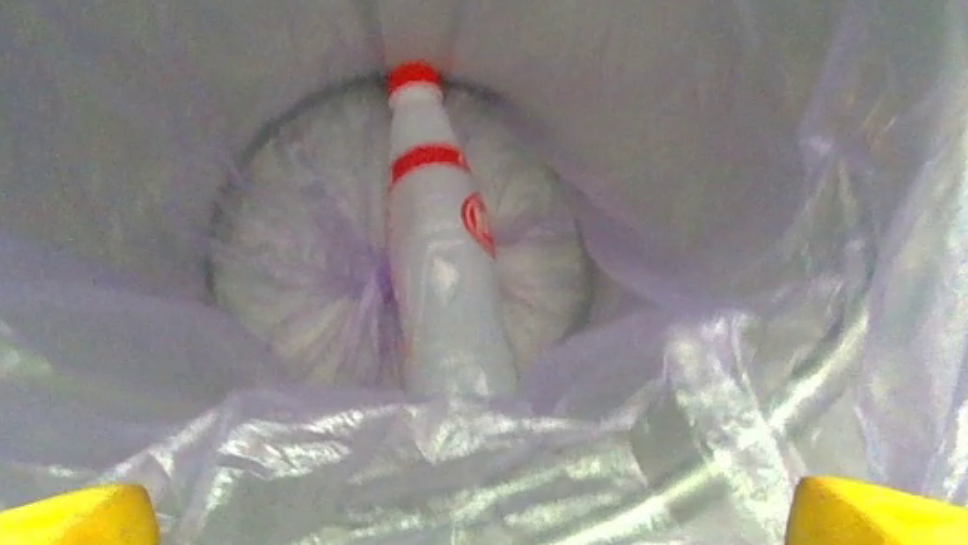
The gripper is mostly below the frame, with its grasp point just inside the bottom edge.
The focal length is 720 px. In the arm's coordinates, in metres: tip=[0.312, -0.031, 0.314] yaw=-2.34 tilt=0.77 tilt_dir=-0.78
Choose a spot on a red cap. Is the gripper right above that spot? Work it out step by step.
Red cap: pixel (415, 70)
Spot straight below the gripper: (462, 498)
Gap right in the picture ~ -0.026 m
Gap up in the picture ~ 0.231 m
Picture right, in the arm's axes = (cos(yaw), sin(yaw)) = (cos(-2.34), sin(-2.34)) = (-0.696, -0.718)
Picture up, in the arm's axes = (-sin(yaw), cos(yaw)) = (0.718, -0.696)
Move = gap right * picture right + gap up * picture up = -0.026 * (-0.696, -0.718) + 0.231 * (0.718, -0.696) = (0.184, -0.142) m
Target = tip + move = (0.312, -0.031) + (0.184, -0.142) = (0.496, -0.173) m
Length of the move = sqrt(0.184**2 + (-0.142)**2) = 0.232 m
Lined up (within 0.02 m)? 0.232 >= 0.02, so no
